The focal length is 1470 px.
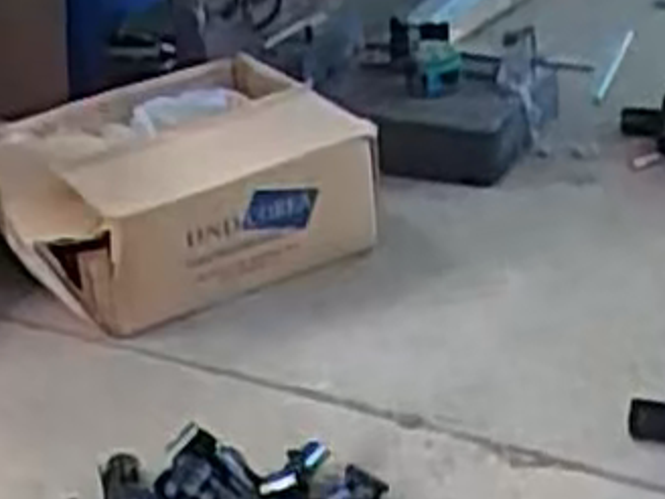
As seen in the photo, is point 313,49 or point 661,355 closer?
point 661,355

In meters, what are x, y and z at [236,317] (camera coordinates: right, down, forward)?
(-0.095, 0.067, 1.440)

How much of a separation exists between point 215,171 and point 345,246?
16.3cm

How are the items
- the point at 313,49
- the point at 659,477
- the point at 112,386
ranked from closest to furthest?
the point at 659,477 → the point at 112,386 → the point at 313,49

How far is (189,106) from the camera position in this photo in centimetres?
156.6

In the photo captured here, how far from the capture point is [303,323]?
1.410 metres

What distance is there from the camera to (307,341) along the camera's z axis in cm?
139.0

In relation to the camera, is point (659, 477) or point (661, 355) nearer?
point (659, 477)

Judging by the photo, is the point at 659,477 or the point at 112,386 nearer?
the point at 659,477

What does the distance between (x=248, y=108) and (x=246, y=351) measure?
287 mm

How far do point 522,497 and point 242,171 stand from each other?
18.22 inches

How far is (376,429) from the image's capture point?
125.5cm

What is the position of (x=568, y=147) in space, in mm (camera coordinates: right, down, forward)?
(281, -123, 1775)

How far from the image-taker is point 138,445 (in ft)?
4.180

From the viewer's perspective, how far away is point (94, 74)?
2.129m

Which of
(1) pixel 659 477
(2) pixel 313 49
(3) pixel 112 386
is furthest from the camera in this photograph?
(2) pixel 313 49

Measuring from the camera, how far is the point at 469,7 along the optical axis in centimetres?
226.4

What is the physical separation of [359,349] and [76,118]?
1.482 feet

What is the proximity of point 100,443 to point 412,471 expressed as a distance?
27.3 centimetres

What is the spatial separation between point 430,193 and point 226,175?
32.1cm

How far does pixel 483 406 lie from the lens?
4.516ft

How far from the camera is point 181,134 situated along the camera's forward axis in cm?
147.9

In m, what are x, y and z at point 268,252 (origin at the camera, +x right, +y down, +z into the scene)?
(-0.064, 0.003, 1.457)
